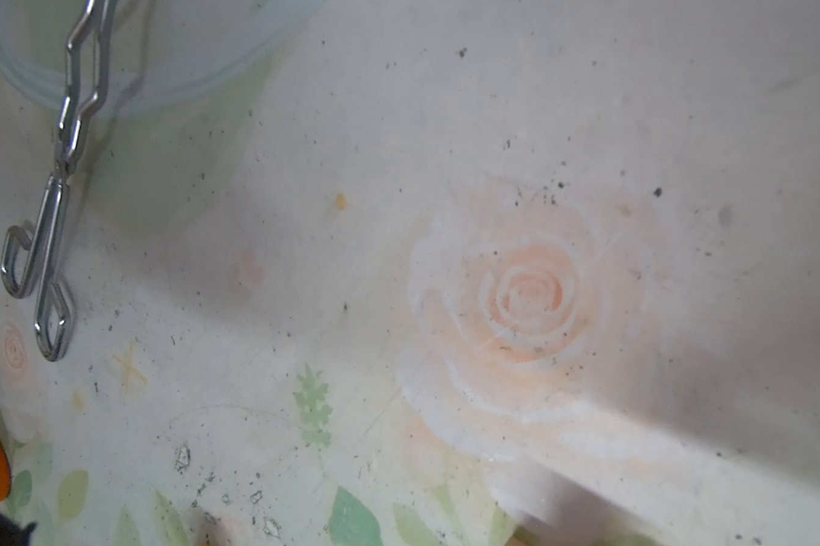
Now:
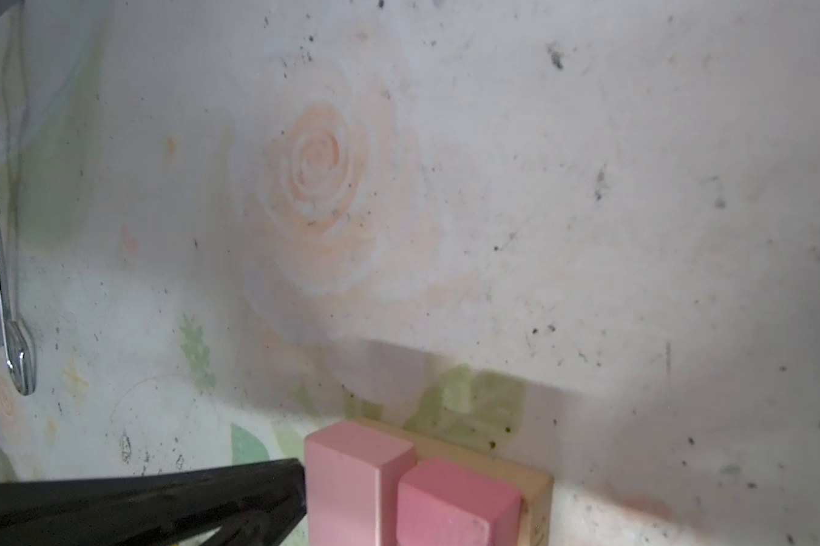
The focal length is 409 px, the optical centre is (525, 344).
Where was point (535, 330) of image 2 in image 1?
[738, 536]
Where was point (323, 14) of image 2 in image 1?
[583, 170]
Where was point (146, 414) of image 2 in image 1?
[223, 438]
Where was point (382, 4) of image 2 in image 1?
[658, 193]
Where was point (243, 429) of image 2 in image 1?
[354, 497]
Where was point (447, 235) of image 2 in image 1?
[666, 422]
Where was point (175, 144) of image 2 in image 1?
[347, 204]
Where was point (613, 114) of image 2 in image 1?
out of view
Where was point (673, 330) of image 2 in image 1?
out of view
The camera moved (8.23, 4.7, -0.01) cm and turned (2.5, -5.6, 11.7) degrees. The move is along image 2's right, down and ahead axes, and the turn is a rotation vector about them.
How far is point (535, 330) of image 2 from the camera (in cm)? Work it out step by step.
Same point in image 1: (738, 536)
Lens distortion: small, but non-square pixels can throw off triangulation
Depth ≈ 11.2 cm
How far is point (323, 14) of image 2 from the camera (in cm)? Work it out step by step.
Same point in image 1: (583, 170)
Lens distortion: small, but non-square pixels can throw off triangulation
Depth ≈ 12.6 cm
